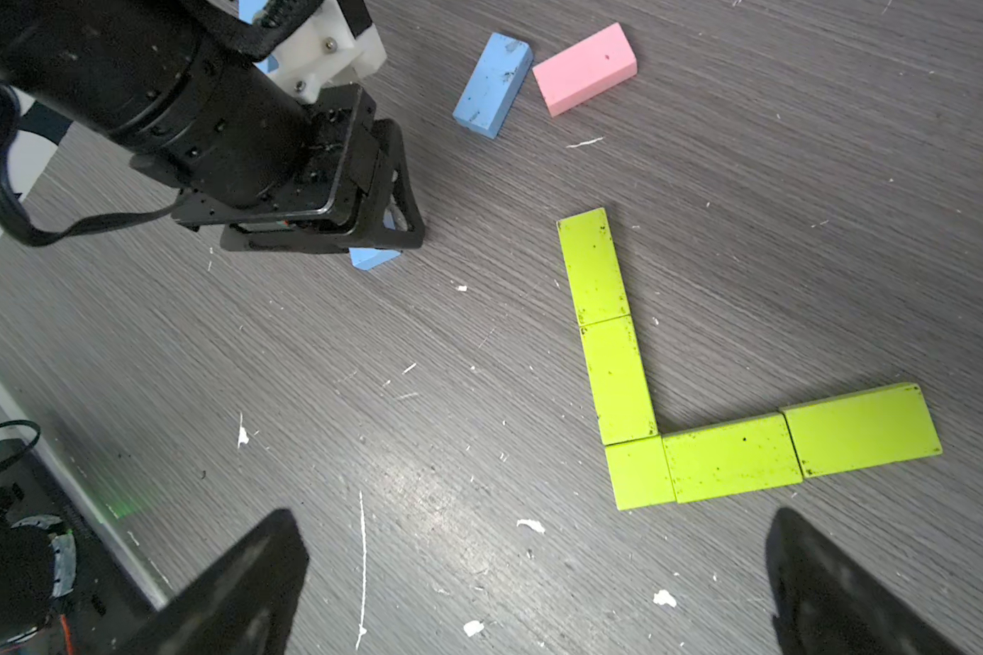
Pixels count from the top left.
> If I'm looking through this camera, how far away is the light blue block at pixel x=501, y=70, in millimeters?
312
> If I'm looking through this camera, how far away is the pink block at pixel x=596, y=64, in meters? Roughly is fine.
0.30
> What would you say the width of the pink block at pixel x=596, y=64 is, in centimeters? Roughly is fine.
3
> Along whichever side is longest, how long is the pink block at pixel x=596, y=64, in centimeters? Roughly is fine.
6
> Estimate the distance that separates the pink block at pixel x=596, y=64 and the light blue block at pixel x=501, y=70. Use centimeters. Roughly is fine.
6
